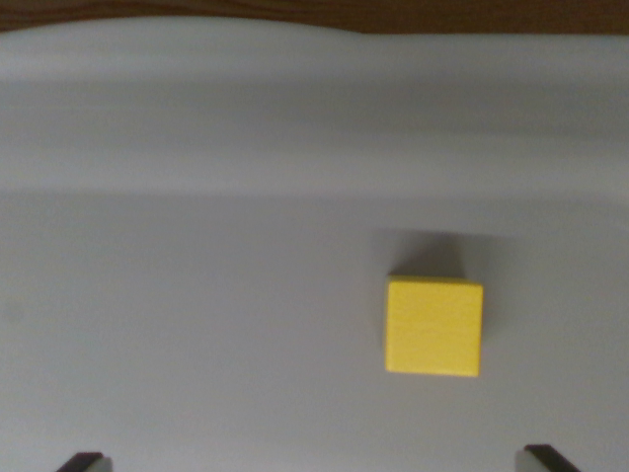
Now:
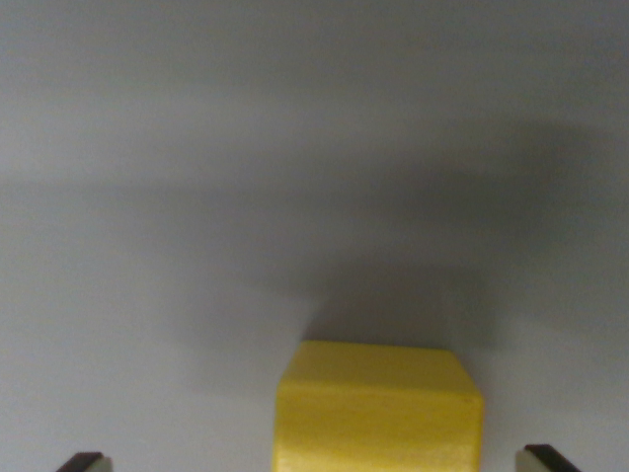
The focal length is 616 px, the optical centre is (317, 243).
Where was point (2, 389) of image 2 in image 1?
[232, 306]
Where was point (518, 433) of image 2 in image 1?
[500, 320]
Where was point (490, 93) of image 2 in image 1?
[480, 149]
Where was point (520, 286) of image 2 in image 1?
[498, 245]
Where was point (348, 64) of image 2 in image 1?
[410, 136]
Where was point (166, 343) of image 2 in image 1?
[318, 279]
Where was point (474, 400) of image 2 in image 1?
[478, 287]
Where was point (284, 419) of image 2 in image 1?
[393, 298]
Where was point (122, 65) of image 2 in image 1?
[296, 139]
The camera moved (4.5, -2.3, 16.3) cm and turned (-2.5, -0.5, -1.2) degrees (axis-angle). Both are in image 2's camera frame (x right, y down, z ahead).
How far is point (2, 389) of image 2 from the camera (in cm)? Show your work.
Match in image 1: (232, 306)
Lens distortion: small
Corrected for the turn = (232, 306) rotated by (2.5, 0.5, 1.2) degrees = (237, 277)
Parallax in x = 237 - 2 = 235 px
Pixels from centre = 237 - 317 = -80 px
Depth = (focal length × move right - pixels from centre × move ahead) / parallax = (616 × 4.5 - (-80) × 16.3) / 235 = (2772 - (-1304)) / 235 = 4076 / 235 = 17.3 cm
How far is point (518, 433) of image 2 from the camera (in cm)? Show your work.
Match in image 1: (500, 320)
Lens distortion: small
Corrected for the turn = (500, 320) rotated by (2.5, 0.5, 1.2) degrees = (504, 297)
Parallax in y = 297 - 433 = -136 px
Pixels from centre = 297 - 243 = 54 px
Depth = (focal length × move down - pixels from centre × move ahead) / parallax = (616 × (-2.3) - 54 × 16.3) / (-136) = (-1416.8 - 880.2) / (-136) = -2297 / (-136) = 16.9 cm
